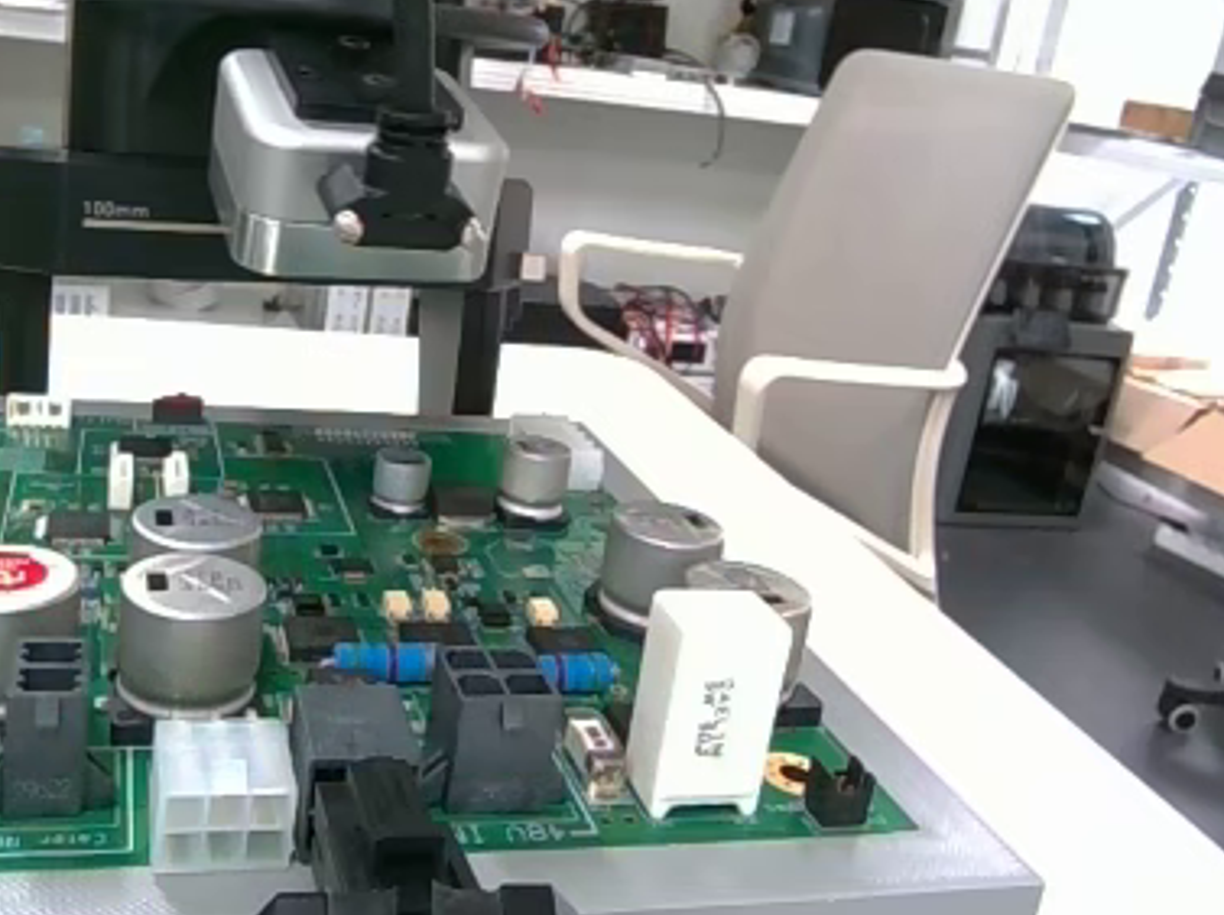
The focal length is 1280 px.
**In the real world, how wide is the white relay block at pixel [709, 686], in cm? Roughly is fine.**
Probably around 2 cm.

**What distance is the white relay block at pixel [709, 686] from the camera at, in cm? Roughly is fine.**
Estimated at 16 cm.

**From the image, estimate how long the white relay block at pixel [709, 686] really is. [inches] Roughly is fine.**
Roughly 1 in.

